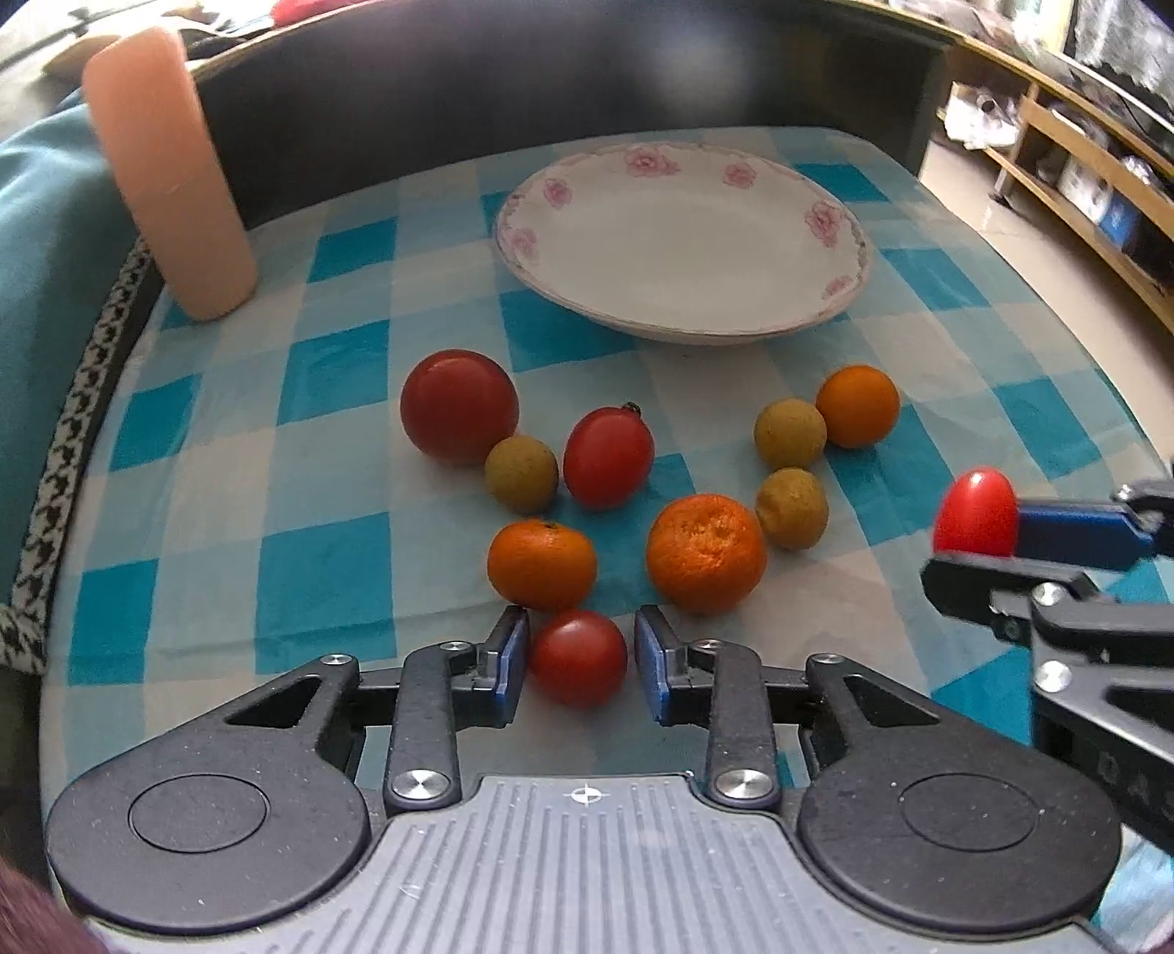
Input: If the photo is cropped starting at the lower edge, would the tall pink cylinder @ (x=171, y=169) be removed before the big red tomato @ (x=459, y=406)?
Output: no
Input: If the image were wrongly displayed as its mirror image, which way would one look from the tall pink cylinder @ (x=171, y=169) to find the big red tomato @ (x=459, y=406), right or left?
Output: left
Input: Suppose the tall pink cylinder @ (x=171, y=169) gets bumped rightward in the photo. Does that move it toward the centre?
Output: yes
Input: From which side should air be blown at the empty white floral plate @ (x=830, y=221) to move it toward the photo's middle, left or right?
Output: right
